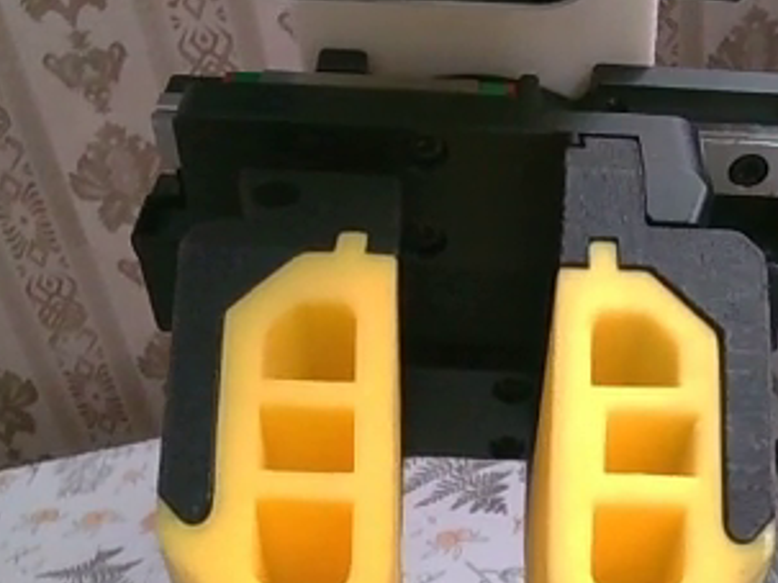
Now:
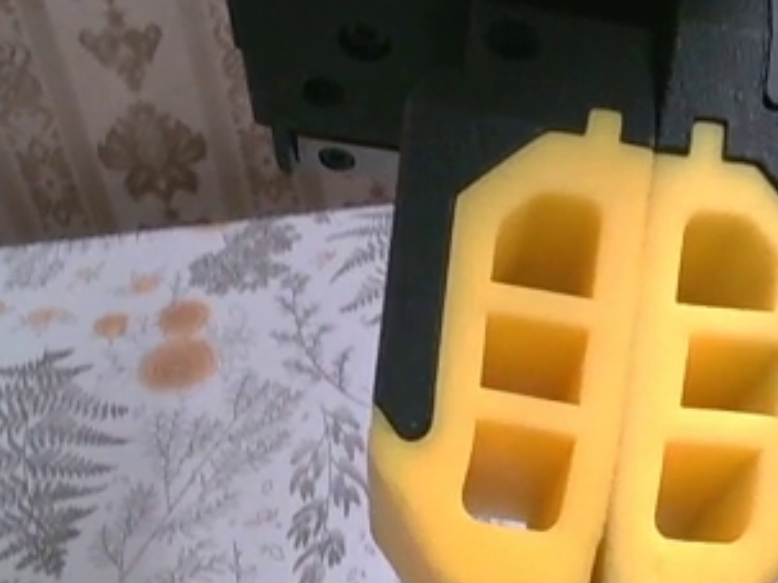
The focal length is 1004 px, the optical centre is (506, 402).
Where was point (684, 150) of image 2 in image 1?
moved
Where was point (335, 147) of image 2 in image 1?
moved
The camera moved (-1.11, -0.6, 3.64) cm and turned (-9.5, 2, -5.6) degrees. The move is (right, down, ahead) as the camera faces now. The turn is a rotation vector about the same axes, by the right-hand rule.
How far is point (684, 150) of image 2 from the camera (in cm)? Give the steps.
In image 1: it moved, so can't triangulate
Estimated depth ≈ 10.5 cm
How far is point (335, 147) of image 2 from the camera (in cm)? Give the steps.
In image 1: it moved, so can't triangulate
Estimated depth ≈ 15.0 cm
